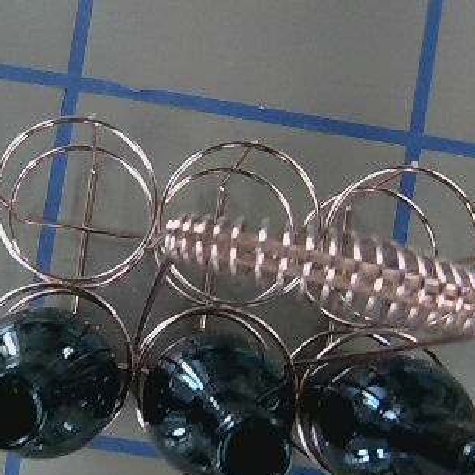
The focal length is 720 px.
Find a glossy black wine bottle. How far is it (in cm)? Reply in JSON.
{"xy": [44, 374], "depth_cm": 25.0}
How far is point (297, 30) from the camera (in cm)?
48.7
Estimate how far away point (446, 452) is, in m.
0.266
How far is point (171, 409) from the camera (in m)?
0.322
